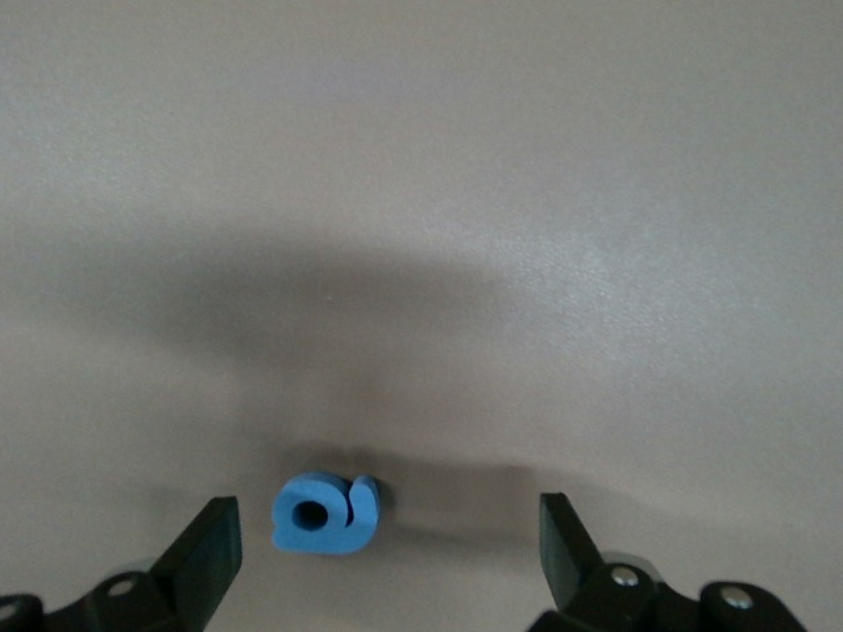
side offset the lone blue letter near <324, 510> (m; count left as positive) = +0.022
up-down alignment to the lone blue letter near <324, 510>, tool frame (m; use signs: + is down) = +0.003
